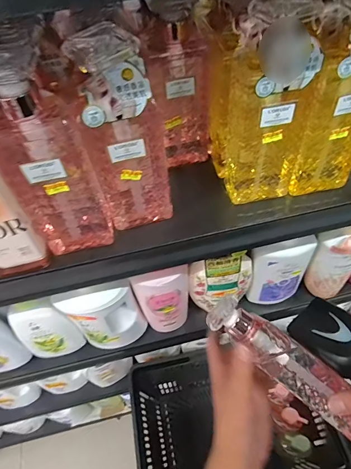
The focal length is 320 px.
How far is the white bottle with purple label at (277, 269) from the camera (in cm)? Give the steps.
Endpoints: (251, 253), (314, 253)
True size ≈ 12.3 cm
Size in pixels = 314 - 251 = 63 px
Depth = focal length * true size / size in pixels = 320 * 12.3 / 63 = 62.5 cm
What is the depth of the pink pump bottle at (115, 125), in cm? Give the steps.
Endpoints: (91, 25), (149, 223)
True size ≈ 21.2 cm
Size in pixels = sqrt((149 - 91)^2 + (223 - 25)^2) = 206 px
Depth = focal length * true size / size in pixels = 320 * 21.2 / 206 = 32.9 cm
